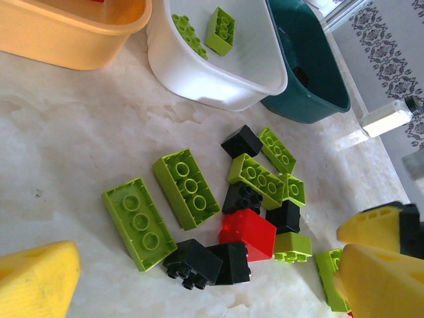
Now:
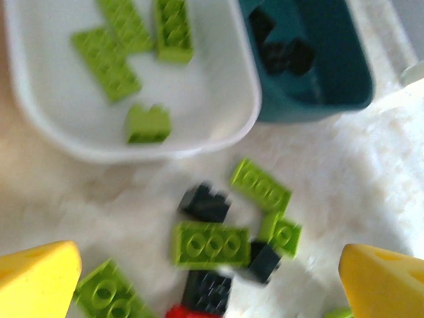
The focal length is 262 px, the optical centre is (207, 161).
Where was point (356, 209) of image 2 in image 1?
[336, 193]
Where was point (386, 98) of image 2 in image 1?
[352, 130]
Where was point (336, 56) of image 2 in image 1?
[323, 84]
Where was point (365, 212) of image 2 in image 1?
[342, 199]
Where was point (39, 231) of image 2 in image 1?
[133, 123]
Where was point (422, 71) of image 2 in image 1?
[374, 117]
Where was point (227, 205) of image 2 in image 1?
[261, 143]
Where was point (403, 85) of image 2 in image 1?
[361, 126]
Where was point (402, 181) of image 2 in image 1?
[365, 188]
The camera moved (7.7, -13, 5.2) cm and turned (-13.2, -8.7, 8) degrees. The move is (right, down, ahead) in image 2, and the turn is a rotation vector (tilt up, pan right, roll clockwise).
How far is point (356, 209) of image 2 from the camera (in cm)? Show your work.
Same point in image 1: (336, 193)
Lens distortion: small
Corrected for the turn = (336, 193) rotated by (13.2, 8.7, -8) degrees = (390, 109)
Shift in y = 109 - 209 = -100 px
Pixels from centre = 109 - 161 = -52 px
Depth = (focal length × move down - pixels from centre × move ahead) / shift = (262 × (-13) - (-52) × 5.2) / (-100) = (-3406 - (-270.4)) / (-100) = -3135.6 / (-100) = 31.4 cm
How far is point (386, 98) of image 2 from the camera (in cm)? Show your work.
Same point in image 1: (352, 130)
Lens distortion: small
Corrected for the turn = (352, 130) rotated by (13.2, 8.7, -8) degrees = (411, 31)
Shift in y = 31 - 98 = -67 px
Pixels from centre = 31 - 161 = -130 px
Depth = (focal length × move down - pixels from centre × move ahead) / shift = (262 × (-13) - (-130) × 5.2) / (-67) = (-3406 - (-676)) / (-67) = -2730 / (-67) = 40.7 cm
